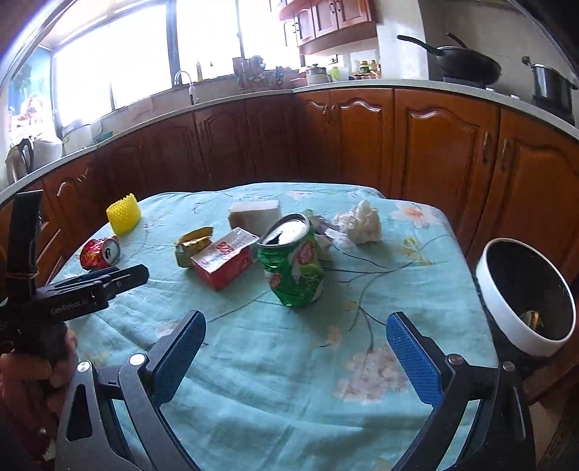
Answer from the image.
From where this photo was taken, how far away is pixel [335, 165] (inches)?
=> 48.0 in
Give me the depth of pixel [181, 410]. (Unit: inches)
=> 5.3 in
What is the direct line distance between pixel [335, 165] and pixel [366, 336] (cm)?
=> 119.0 cm
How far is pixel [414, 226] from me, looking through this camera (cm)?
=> 31.1 cm
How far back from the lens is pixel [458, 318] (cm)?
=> 17.3 cm
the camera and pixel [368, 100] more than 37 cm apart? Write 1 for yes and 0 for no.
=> 1
